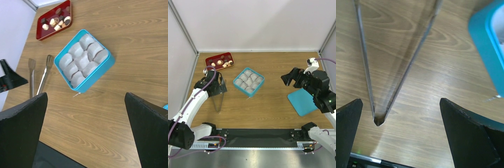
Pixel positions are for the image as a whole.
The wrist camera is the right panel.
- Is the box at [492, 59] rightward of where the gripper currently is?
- Yes
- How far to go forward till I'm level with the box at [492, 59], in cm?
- 9.4 centimetres
